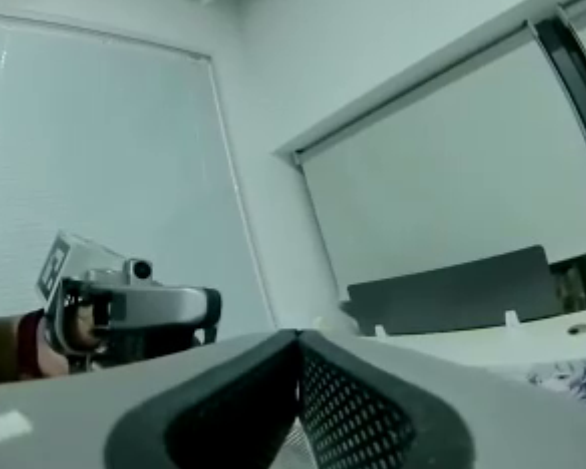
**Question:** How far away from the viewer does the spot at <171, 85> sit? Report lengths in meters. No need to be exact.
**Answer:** It's roughly 1.26 m from the lens.

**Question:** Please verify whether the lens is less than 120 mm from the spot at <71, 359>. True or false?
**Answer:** false

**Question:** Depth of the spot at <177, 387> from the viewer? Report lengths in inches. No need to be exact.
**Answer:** 3 in or so.

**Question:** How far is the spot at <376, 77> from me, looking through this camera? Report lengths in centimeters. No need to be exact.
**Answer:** It's about 110 cm away.

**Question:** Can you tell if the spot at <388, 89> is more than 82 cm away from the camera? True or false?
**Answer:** true

